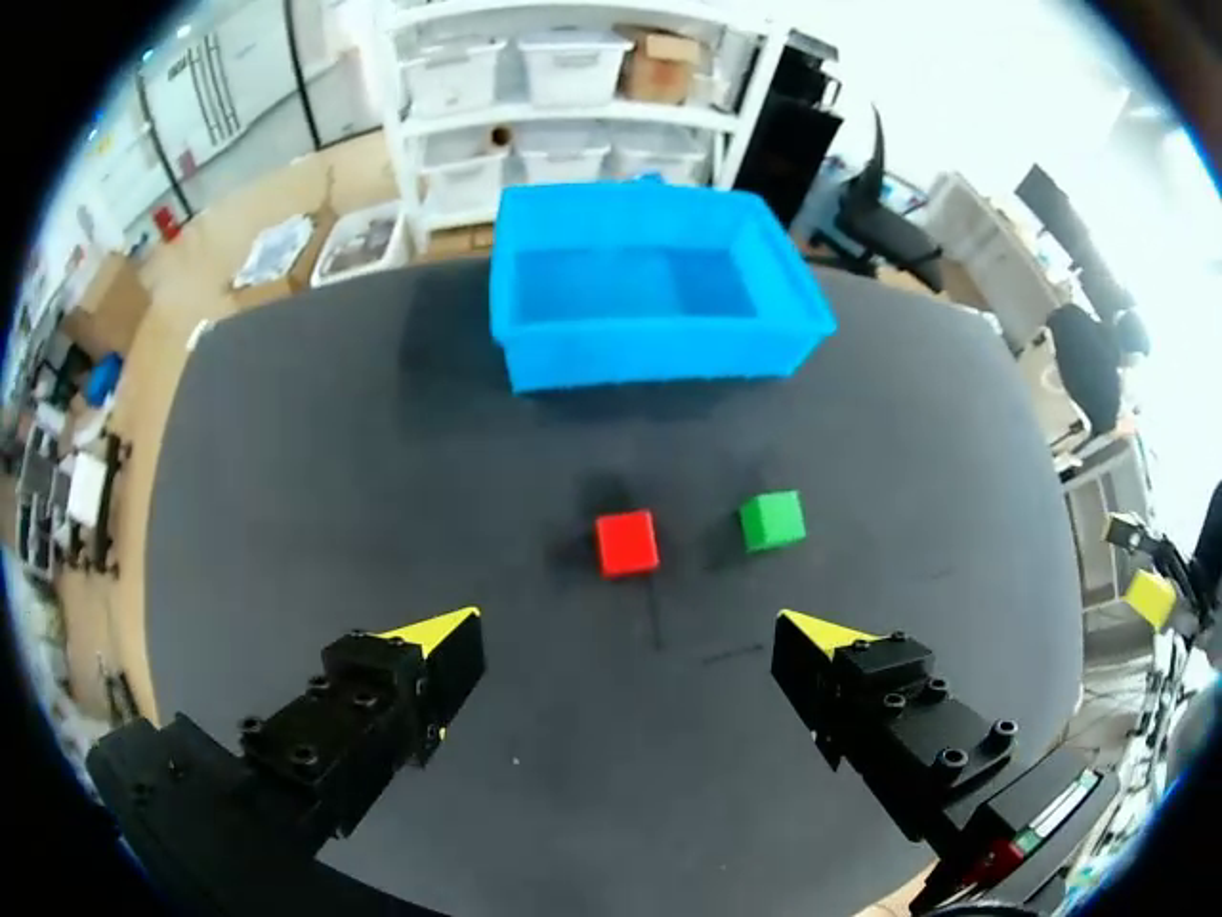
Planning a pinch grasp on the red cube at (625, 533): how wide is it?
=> Approx. 3.1 cm
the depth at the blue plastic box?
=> Approx. 32.0 cm
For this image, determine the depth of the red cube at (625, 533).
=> Approx. 21.9 cm
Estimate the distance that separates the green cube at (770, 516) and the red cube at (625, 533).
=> Approx. 8.9 cm
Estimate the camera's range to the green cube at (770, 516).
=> Approx. 23.4 cm
